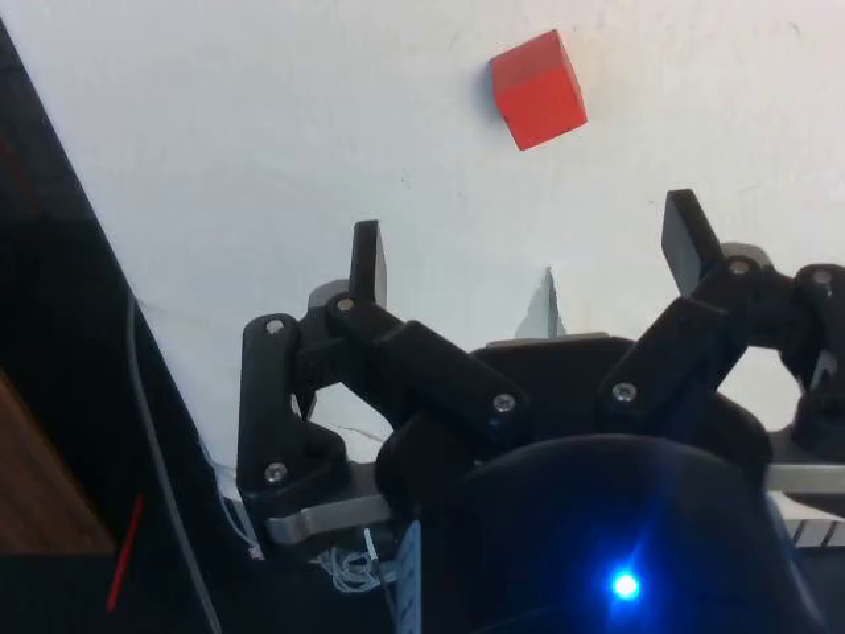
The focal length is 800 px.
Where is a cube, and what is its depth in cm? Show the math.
Location: (538, 90)
Endpoints: (517, 46), (557, 138)
Size in pixels = √((557 − 517)² + (138 − 46)²) = 100 px
True size ≈ 6.9 cm
Distance from the camera = focal length × true size / size in pixels = 800 × 6.9 / 100 = 55.2 cm
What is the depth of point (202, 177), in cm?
64.3
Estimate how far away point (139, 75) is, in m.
0.579
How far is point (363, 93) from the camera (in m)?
0.583
